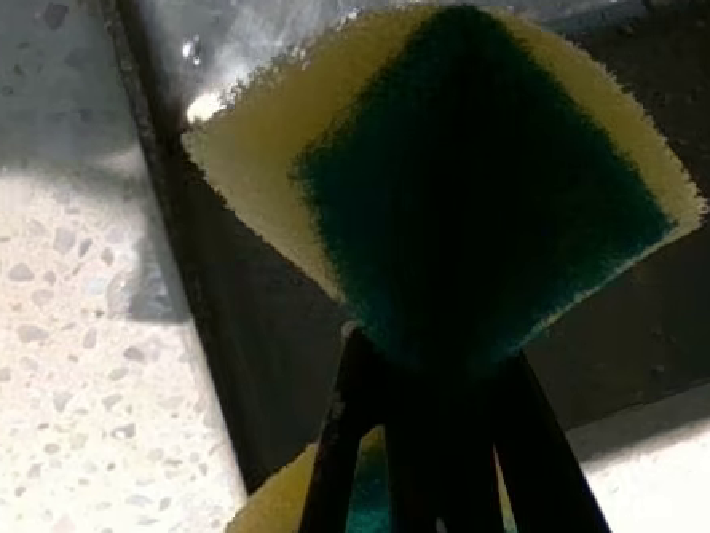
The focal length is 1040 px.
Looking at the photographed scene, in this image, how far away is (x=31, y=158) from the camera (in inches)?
6.79

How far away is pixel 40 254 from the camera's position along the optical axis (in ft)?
0.594

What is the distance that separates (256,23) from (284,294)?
0.120 metres

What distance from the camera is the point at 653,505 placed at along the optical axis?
27.4 centimetres

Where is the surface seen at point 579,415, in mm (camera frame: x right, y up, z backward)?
(59, -40, -272)

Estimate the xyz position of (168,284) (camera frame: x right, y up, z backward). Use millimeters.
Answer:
(-34, -4, -192)

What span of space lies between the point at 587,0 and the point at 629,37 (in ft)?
0.071

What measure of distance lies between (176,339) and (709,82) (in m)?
0.265

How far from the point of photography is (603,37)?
42.6cm

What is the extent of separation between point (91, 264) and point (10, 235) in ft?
0.049

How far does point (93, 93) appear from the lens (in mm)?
171

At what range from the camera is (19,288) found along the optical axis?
18.3 centimetres

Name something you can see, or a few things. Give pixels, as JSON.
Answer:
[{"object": "sponge", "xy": [447, 171]}]

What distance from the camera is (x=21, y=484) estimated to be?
0.670ft

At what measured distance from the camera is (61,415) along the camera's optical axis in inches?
7.82
